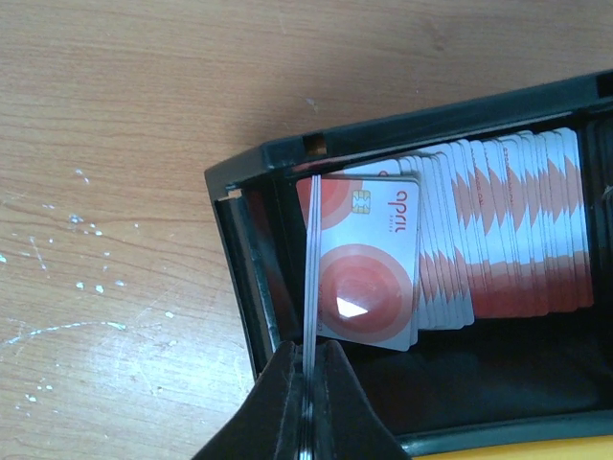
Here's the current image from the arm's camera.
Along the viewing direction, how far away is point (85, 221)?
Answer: 0.216 m
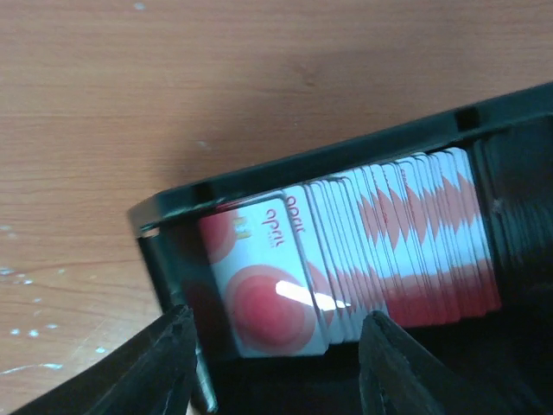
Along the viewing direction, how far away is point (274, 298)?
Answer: 0.179 m
